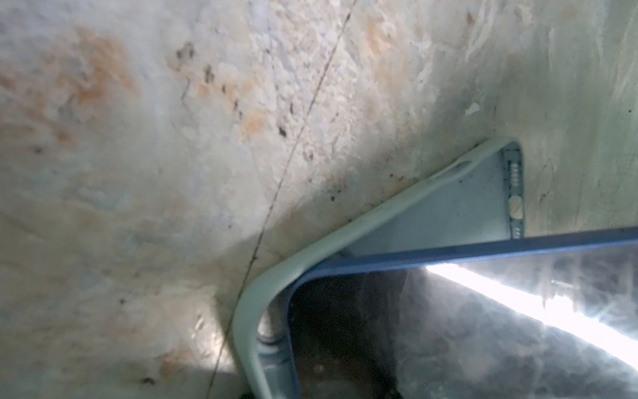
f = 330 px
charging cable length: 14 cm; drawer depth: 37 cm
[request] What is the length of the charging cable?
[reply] 14 cm
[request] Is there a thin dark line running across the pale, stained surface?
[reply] Yes, a thin dark line runs across the pale surface.
[request] Which has the larger depth value, pixel <513, 47> or the phone located at <518, 349>?
[reply] pixel <513, 47>
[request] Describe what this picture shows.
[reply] A blue-edged device with a glossy dark screen sits partly out of a pale blue case, on a stained, whitish surface with a thin dark line across it.
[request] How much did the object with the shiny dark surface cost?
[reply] The photo can't tell us what it cost.
